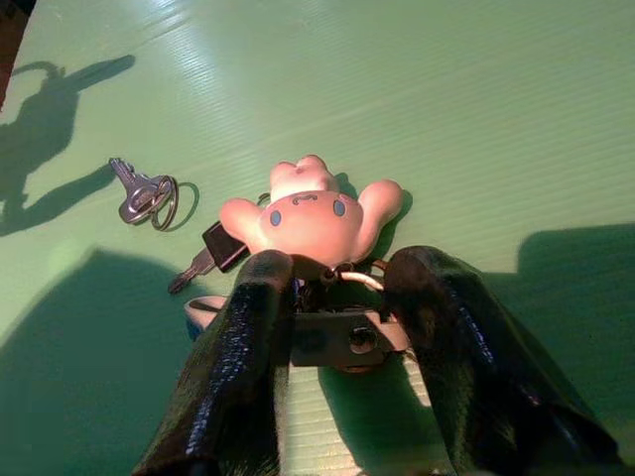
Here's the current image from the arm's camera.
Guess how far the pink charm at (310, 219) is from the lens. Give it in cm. ~11.5 cm
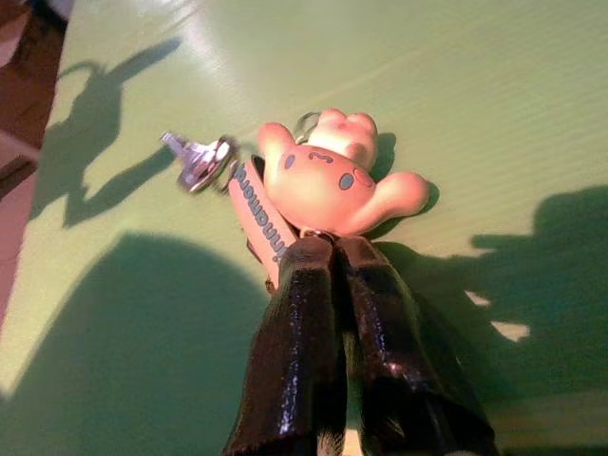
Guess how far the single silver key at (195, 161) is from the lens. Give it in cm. ~17.6 cm
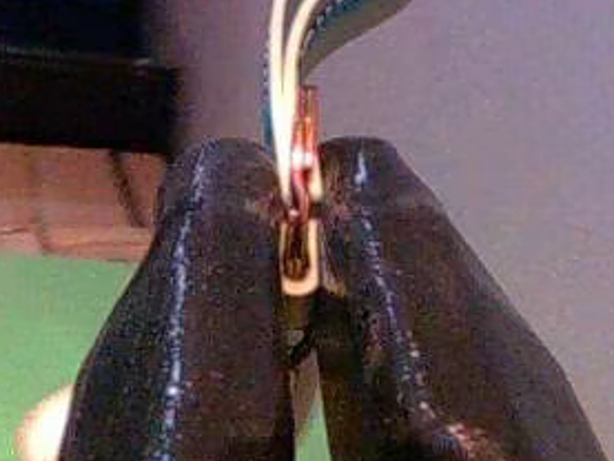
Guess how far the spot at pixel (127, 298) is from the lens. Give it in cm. ~7.3 cm
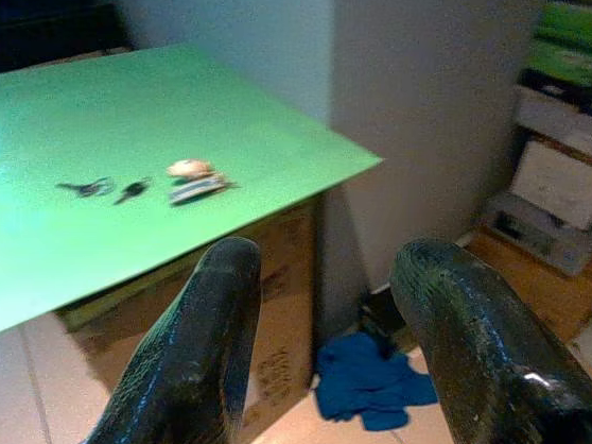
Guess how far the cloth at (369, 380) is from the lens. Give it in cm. ~89.1 cm
